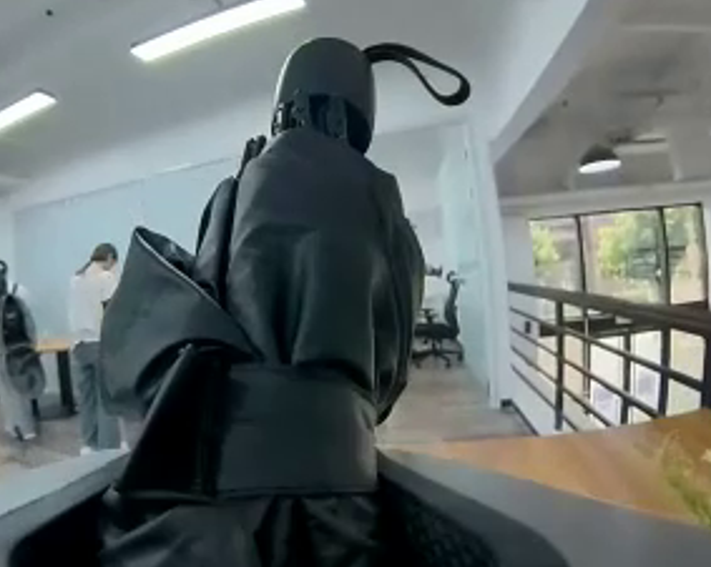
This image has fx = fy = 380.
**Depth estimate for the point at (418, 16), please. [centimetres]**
Approximately 284.7cm.

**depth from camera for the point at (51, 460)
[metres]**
Around 2.006m.

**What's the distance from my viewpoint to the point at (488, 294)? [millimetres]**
I'd estimate 3016mm.

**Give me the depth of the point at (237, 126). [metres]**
Looks like 3.103m.

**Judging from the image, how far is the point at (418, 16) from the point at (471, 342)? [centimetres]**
Estimated: 300.7cm.

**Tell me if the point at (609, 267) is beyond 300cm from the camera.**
Yes

